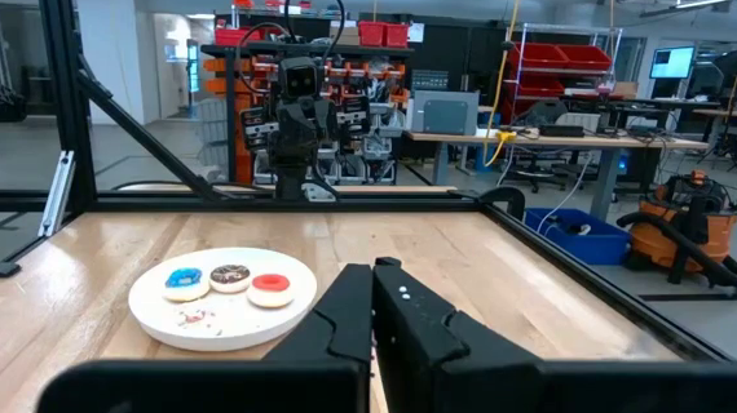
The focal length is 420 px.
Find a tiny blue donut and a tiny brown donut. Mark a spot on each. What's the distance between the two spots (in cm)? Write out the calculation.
Tiny blue donut: pixel (185, 276), depth ≈ 46.6 cm
Tiny brown donut: pixel (228, 278), depth ≈ 48.1 cm
Gap in the image plane ≈ 4.4 cm
Depth gap = 48.1 − 46.6 = 1.5 cm
Straight-line distance = √(gap in the image plane² + depth gap²) = √(4.4² + 1.5²) = 4.6 cm
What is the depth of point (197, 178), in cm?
72.0
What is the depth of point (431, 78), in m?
3.60
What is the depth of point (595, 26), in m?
3.97
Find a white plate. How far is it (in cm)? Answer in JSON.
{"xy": [237, 327], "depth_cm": 40.1}
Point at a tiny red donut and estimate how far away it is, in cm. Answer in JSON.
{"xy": [273, 283], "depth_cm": 46.1}
